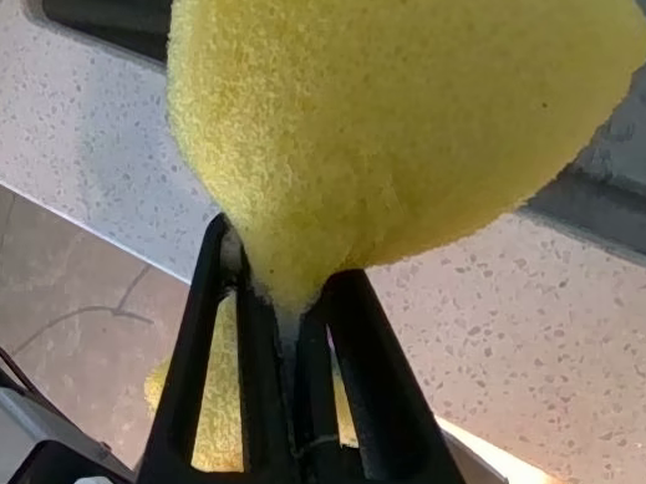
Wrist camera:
Which one is closer up, point column 250, row 202 or point column 110, row 51?
[a] point column 250, row 202
[b] point column 110, row 51
[a] point column 250, row 202
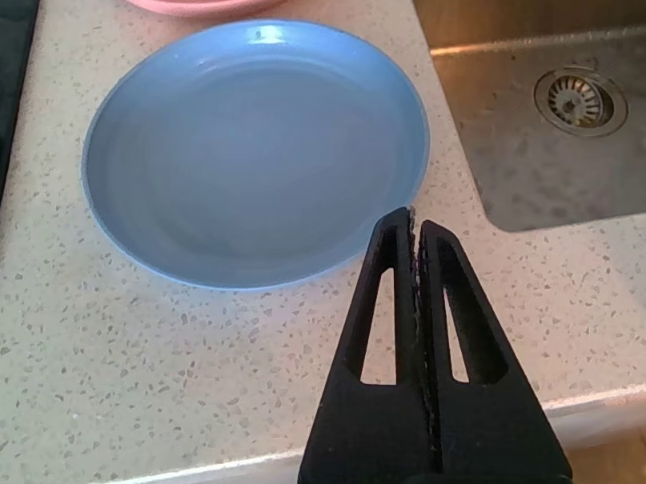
Which one is closer up, point column 146, row 142 or point column 149, row 482?
[a] point column 149, row 482
[b] point column 146, row 142
[a] point column 149, row 482
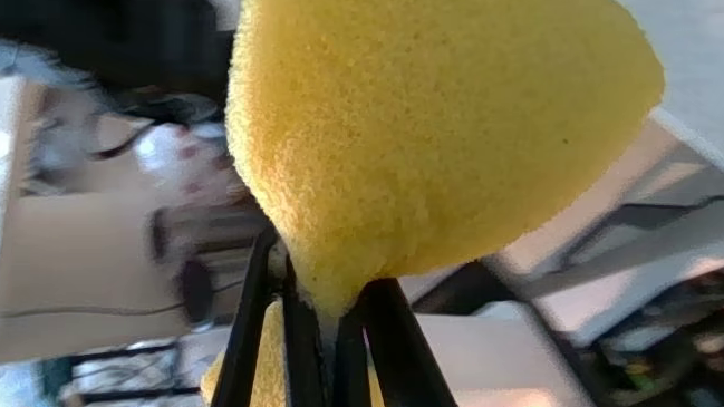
Which one is closer up, the sponge at pixel column 423, row 83 or point column 109, row 216?
[a] point column 109, row 216
[b] the sponge at pixel column 423, row 83
[b] the sponge at pixel column 423, row 83
